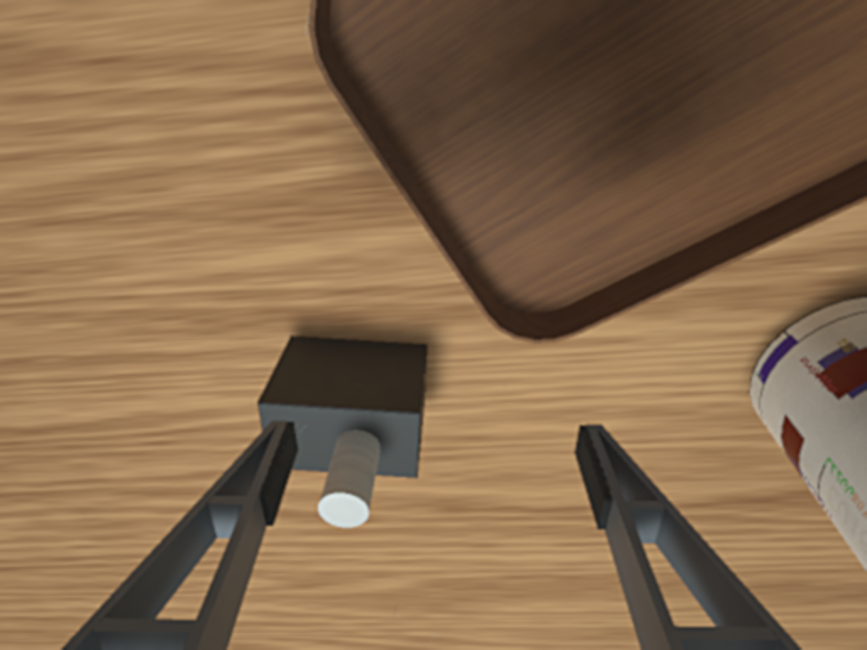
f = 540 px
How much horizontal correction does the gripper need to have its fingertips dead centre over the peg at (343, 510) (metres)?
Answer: 0.076
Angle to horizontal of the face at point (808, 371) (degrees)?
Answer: 90
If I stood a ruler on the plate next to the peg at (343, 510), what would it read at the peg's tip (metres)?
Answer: 0.030
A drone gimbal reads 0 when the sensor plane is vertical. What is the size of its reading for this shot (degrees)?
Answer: 58
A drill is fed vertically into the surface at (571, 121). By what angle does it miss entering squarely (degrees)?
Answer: 0
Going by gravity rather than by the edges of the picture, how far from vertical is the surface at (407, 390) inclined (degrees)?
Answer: 0
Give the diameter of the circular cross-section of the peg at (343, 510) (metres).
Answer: 0.017
